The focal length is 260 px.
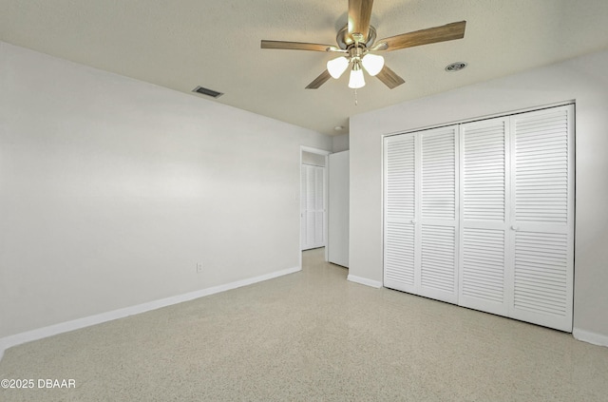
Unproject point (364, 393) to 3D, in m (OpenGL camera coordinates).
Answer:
(0.38, -1.22, -1.66)

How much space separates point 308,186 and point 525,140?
4332 millimetres

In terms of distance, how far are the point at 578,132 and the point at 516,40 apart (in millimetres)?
1046

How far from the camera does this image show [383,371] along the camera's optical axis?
1881mm

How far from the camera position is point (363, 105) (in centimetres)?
353

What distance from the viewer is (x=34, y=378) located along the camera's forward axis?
1.79m

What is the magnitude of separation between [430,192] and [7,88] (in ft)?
13.9

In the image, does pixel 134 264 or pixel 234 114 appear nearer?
pixel 134 264

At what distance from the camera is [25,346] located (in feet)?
7.09

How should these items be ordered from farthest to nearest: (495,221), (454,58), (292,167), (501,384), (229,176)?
1. (292,167)
2. (229,176)
3. (495,221)
4. (454,58)
5. (501,384)

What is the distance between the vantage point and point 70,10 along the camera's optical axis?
1.77 metres

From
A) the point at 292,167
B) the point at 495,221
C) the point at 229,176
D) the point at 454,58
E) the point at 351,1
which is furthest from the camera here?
the point at 292,167

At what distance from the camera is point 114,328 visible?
8.10 feet

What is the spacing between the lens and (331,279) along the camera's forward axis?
403 centimetres

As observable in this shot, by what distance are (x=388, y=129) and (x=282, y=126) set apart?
1658mm

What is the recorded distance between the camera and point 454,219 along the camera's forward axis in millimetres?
3070

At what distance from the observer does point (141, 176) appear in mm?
2844

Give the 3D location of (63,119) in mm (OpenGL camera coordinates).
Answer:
(-2187, 742, -2395)

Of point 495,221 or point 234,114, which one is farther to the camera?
point 234,114

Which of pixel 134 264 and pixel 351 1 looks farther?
pixel 134 264

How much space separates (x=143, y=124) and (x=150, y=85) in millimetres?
454

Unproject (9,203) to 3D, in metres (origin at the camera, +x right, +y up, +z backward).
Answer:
(-2.43, -0.02, -2.17)

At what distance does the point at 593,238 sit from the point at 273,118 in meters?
3.83
